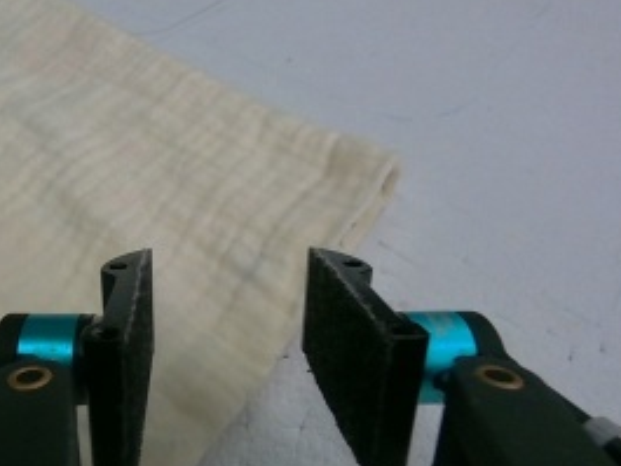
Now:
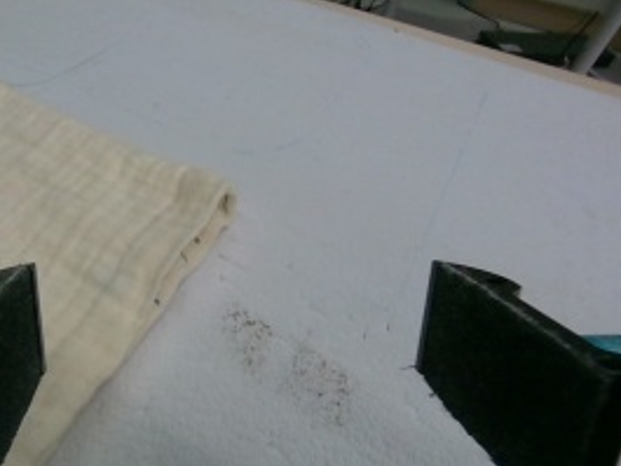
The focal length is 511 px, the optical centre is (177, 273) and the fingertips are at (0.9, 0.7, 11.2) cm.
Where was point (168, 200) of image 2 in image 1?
[317, 173]
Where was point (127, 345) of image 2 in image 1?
[279, 349]
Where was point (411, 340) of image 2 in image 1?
out of view
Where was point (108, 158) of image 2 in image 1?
[245, 119]
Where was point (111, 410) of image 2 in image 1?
[260, 426]
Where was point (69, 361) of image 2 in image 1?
[209, 365]
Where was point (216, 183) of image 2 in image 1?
[381, 156]
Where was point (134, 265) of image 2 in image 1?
[282, 250]
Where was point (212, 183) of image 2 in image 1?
[375, 156]
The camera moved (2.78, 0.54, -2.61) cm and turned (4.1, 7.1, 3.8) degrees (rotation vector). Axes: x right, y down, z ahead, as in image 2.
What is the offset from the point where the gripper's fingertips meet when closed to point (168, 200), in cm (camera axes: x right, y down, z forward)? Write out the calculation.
Match in image 1: (317, 173)
Lens distortion: small
Corrected for the turn = (317, 173) rotated by (-4.1, -7.1, -3.8) degrees = (244, 206)
Disparity in x = 244 - 168 = 76 px
Pixels from centre = 244 - 177 = 67 px
Depth = (focal length * move right - pixels from centre * move ahead) / disparity = (511 * 2.78 - 67 * (-2.61)) / 76 = (1420.58 - (-174.87)) / 76 = 1595.45 / 76 = 21.0 cm
Right of the camera = (x - centre x) * depth / focal length = (168 - 177) * 21.0 / 511 = -0.4 cm
Down from the camera = (y - centre y) * depth / focal length = (200 - 273) * 21.0 / 511 = -3.0 cm
Offset = (right, down, depth) - fingertips = (-0.4, -3.0, 21.0) - (0.9, 0.7, 11.2) = (-1.3, -3.7, 9.8) cm
Would the fingertips close on that exact spot? no
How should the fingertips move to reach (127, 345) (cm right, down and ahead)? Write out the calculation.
Match in image 1: (279, 349)
Lens distortion: small
Corrected for the turn = (279, 349) rotated by (-4.1, -7.1, -3.8) degrees = (221, 380)
Disparity in x = 221 - 127 = 94 px
Pixels from centre = 221 - 177 = 44 px
Depth = (focal length * move right - pixels from centre * move ahead) / disparity = (511 * 2.78 - 44 * (-2.61)) / 94 = (1420.58 - (-114.84)) / 94 = 1535.42 / 94 = 16.3 cm
Right of the camera = (x - centre x) * depth / focal length = (127 - 177) * 16.3 / 511 = -1.6 cm
Down from the camera = (y - centre y) * depth / focal length = (345 - 273) * 16.3 / 511 = 2.3 cm
Offset = (right, down, depth) - fingertips = (-1.6, 2.3, 16.3) - (0.9, 0.7, 11.2) = (-2.5, 1.6, 5.1) cm
Would the fingertips close on that exact spot? no
